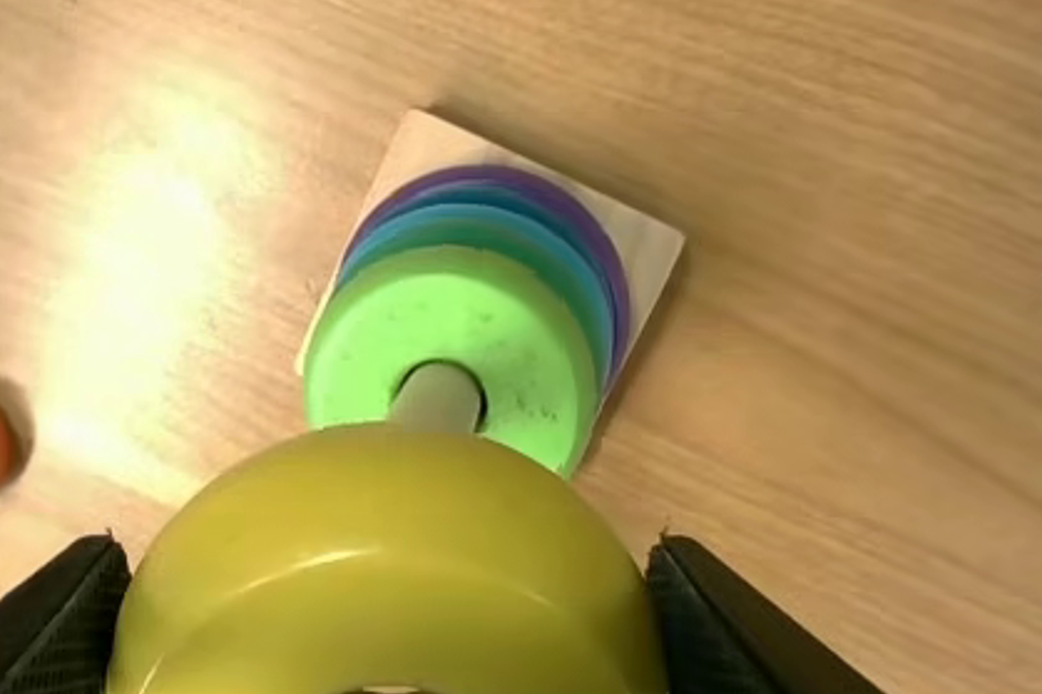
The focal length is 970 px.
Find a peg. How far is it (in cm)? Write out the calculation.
Pixel: (433, 401)
Opposite edges: (395, 394), (484, 399)
Apparent span = √((484 - 395)² + (399 - 394)²) = 89 px
Physical span ≈ 1.5 cm
Depth = focal length × physical span / apparent span = 970 × 1.5 / 89 = 16.3 cm
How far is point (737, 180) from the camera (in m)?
0.271
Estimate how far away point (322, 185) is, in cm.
29.2
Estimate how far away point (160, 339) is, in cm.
30.7
